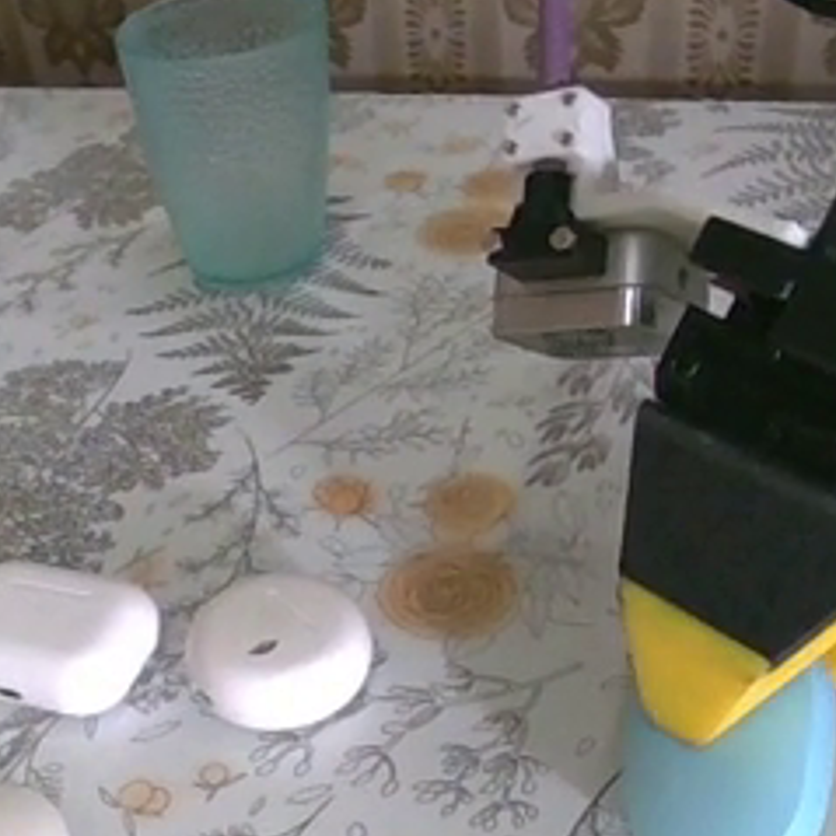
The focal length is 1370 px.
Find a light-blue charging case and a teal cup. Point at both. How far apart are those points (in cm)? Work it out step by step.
Light-blue charging case: at (725, 813), depth ≈ 28.9 cm
Teal cup: at (229, 82), depth ≈ 47.4 cm
Gap in the image plane ≈ 24.5 cm
Depth gap = 47.4 - 28.9 = 18.5 cm
Distance = √(gap in the image plane² + depth gap²) = √(24.5² + 18.5²) = 30.7 cm
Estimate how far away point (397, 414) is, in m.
0.459
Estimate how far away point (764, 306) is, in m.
0.257
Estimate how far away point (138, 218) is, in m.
0.602
